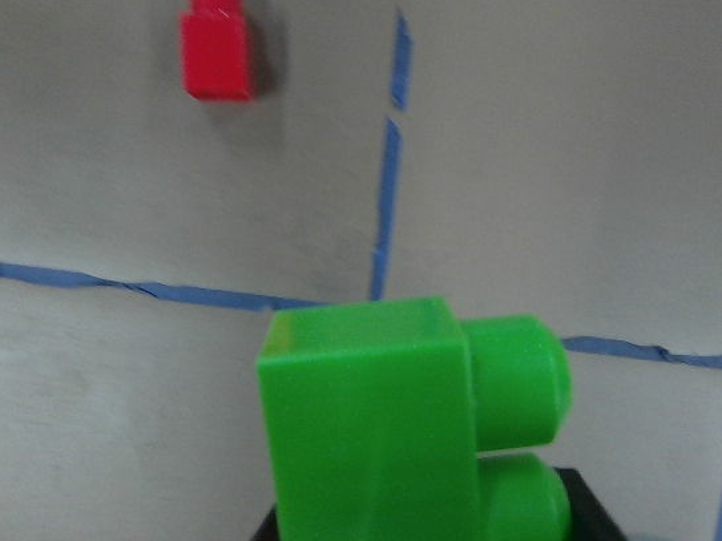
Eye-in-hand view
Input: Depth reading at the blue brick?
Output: No blue brick in this image.
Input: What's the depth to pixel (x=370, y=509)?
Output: 11.9 cm.
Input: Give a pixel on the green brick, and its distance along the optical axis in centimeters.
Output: (x=382, y=451), 11.7 cm
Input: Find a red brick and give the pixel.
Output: (x=218, y=56)
